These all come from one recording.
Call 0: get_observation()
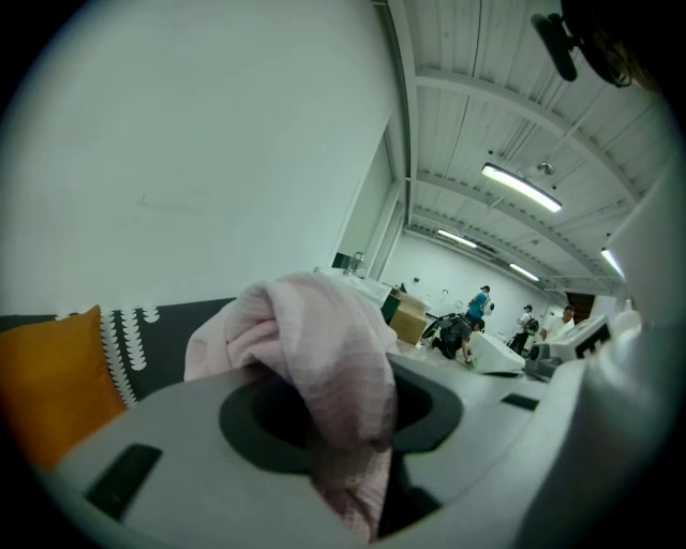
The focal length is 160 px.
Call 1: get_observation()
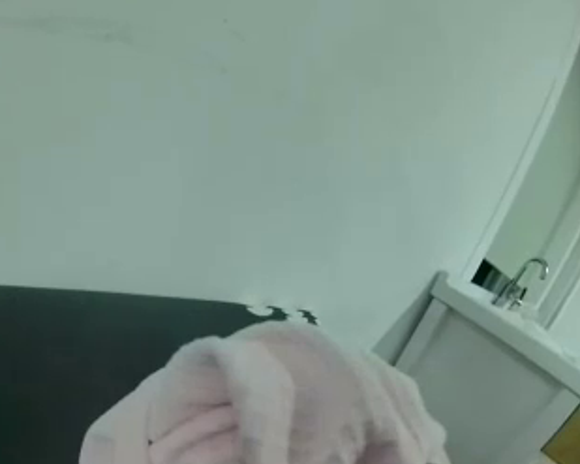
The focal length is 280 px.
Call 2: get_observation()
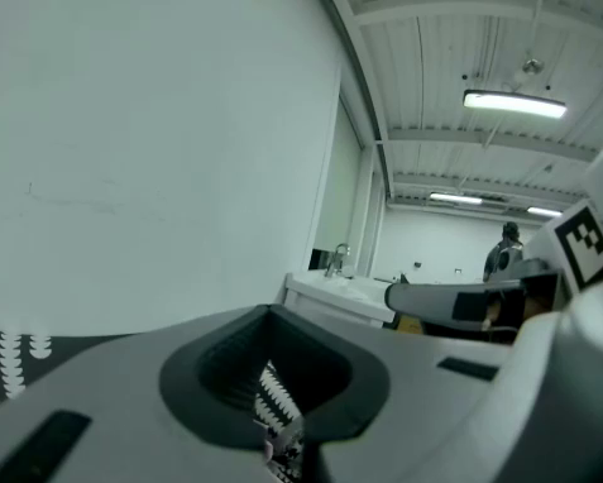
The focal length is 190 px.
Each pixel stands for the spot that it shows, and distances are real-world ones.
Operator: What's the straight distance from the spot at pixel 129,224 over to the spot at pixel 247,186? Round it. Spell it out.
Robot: Thirty-six centimetres
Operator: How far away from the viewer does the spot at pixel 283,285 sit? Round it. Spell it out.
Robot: Ninety-one centimetres
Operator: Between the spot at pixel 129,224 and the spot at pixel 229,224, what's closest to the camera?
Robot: The spot at pixel 129,224
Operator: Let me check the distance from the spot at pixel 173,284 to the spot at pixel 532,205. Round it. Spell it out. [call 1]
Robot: One hundred sixty-six centimetres
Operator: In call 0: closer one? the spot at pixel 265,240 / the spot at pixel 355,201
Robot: The spot at pixel 265,240
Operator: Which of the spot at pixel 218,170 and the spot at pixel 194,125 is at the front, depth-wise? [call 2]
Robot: The spot at pixel 194,125
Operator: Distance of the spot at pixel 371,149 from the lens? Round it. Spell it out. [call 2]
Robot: Two hundred forty-five centimetres
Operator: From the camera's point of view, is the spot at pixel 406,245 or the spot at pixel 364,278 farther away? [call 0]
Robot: The spot at pixel 406,245
